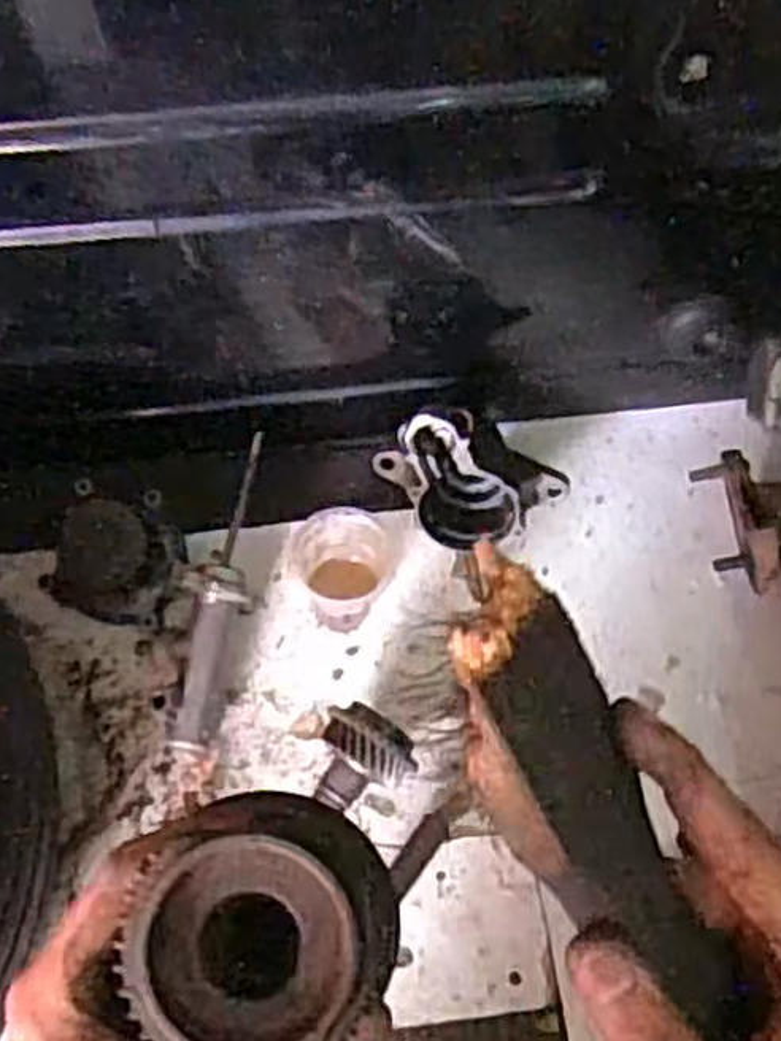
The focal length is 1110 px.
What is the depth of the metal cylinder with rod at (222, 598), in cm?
79.0
